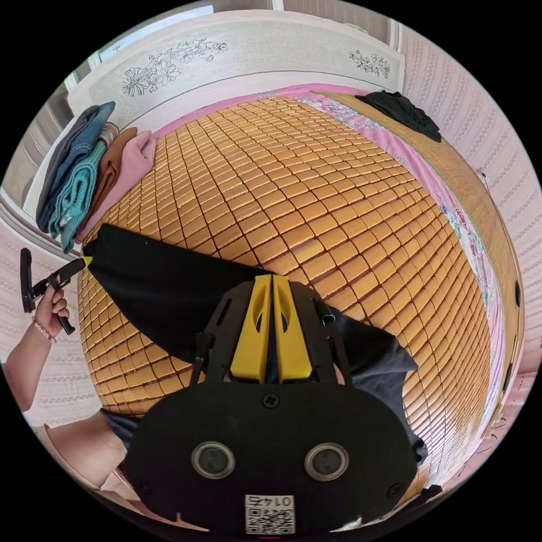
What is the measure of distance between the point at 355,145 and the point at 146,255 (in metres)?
0.455

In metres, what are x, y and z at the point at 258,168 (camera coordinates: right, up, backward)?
(-0.024, 0.180, -0.230)

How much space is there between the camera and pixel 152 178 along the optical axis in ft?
0.850

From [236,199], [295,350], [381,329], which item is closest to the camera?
[295,350]

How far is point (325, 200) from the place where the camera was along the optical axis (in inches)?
8.07

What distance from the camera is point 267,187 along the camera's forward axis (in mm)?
217

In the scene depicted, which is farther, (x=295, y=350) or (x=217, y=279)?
(x=217, y=279)

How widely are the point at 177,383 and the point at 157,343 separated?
2.29 inches

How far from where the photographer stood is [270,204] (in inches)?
8.18

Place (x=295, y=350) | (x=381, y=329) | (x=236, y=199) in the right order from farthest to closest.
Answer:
(x=236, y=199), (x=381, y=329), (x=295, y=350)

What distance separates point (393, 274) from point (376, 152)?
0.931 feet

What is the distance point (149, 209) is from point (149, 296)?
0.559ft

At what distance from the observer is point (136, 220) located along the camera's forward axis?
22.7 centimetres

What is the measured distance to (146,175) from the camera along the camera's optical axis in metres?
0.267

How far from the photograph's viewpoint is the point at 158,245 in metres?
0.204

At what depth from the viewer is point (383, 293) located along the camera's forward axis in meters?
0.167

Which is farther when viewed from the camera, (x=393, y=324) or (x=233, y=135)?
(x=233, y=135)

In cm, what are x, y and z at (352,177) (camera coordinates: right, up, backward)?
(13.4, 16.5, -21.7)

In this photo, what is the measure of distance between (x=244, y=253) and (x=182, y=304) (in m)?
0.101

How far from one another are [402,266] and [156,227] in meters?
0.380

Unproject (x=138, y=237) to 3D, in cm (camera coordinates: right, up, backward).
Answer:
(-23.3, 6.6, -21.2)

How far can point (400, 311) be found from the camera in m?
0.160
